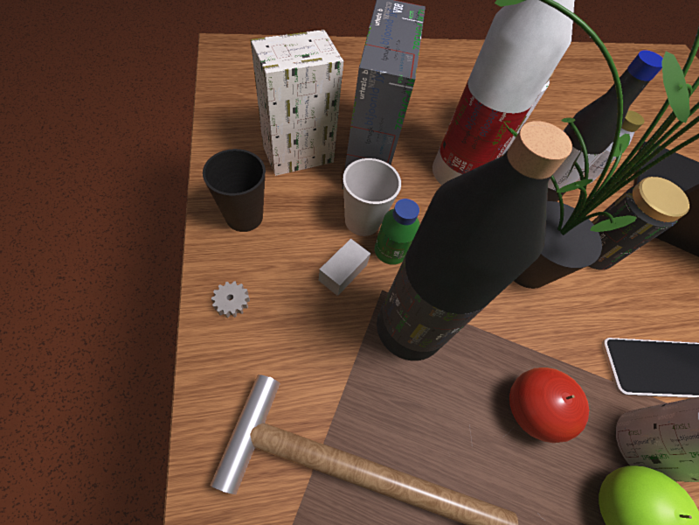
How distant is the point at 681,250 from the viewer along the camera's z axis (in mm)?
598

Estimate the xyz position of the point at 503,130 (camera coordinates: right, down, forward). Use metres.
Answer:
(0.201, -0.171, 0.498)

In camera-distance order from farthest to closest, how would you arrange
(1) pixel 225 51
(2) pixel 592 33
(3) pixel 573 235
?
(1) pixel 225 51
(3) pixel 573 235
(2) pixel 592 33

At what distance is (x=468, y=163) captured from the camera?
55.1 cm

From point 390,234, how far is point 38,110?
1992mm

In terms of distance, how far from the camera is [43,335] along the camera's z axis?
124.1 centimetres

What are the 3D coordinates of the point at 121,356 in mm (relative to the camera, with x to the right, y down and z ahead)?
(-738, 303, 1236)

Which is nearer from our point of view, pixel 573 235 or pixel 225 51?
pixel 573 235

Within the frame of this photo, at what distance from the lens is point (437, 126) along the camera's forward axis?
0.677 meters

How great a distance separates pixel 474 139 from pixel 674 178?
419mm

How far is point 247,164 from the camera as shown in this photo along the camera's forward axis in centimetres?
49.2

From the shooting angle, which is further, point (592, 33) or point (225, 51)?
point (225, 51)

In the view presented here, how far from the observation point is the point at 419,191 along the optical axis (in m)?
0.600

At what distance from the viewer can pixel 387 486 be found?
1.234ft

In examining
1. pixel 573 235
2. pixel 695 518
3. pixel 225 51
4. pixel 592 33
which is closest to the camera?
pixel 592 33

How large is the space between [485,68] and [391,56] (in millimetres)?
116

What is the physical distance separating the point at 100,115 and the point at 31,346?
106.6 centimetres

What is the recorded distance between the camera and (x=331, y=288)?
493 millimetres

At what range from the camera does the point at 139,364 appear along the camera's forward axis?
1.230m

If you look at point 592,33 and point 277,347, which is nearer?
point 592,33

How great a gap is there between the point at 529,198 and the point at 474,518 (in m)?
0.318

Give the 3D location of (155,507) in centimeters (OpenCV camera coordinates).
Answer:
(-53.3, 67.5, 105.4)

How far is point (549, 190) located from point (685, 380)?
0.987 ft
